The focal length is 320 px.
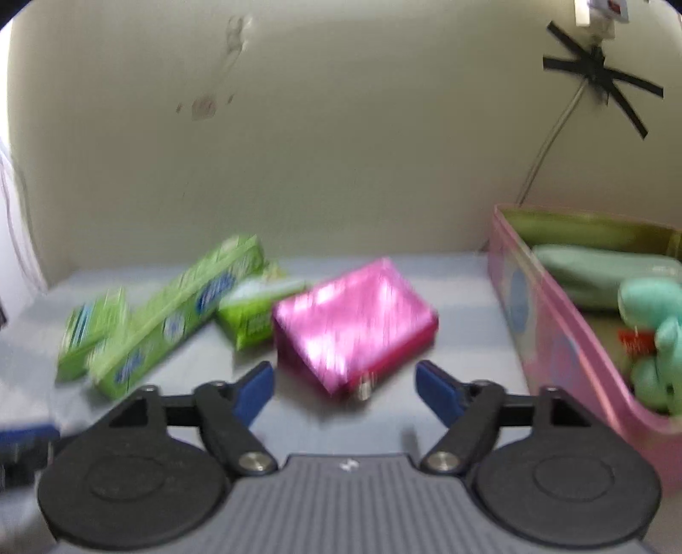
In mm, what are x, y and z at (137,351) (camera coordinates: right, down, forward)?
(-157, 42, 198)

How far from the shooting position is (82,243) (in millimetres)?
407

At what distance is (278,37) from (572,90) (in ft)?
1.135

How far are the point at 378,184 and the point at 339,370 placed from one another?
0.790ft

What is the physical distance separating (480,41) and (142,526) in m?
0.416

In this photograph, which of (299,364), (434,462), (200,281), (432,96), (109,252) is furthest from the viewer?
(109,252)

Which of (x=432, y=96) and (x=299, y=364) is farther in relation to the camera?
(x=432, y=96)

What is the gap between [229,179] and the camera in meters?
0.350

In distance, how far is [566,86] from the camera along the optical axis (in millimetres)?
246

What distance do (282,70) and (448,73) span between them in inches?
7.10

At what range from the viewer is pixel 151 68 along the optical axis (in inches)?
10.80

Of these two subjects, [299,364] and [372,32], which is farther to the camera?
[372,32]

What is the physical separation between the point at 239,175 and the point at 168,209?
4.72 inches

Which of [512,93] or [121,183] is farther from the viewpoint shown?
[121,183]

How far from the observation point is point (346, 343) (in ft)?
0.596

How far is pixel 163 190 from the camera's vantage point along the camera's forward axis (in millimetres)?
359

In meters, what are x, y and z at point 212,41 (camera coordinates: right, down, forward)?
(-0.160, -0.302, 0.261)

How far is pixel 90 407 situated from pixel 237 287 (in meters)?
0.169

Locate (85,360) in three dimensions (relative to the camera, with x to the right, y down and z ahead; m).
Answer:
(-0.226, 0.055, 0.201)

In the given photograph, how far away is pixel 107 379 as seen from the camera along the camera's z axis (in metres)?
0.173

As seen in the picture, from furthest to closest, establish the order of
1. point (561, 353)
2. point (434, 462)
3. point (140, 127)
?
point (140, 127) → point (561, 353) → point (434, 462)

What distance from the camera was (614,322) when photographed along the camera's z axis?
0.208 meters

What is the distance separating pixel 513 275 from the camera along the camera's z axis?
218 millimetres
